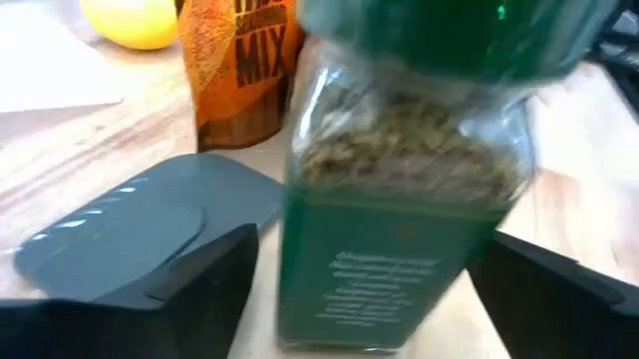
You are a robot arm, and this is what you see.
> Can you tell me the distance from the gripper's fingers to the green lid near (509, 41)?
About 7.6 centimetres from the green lid near (509, 41).
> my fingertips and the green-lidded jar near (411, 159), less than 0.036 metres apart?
No
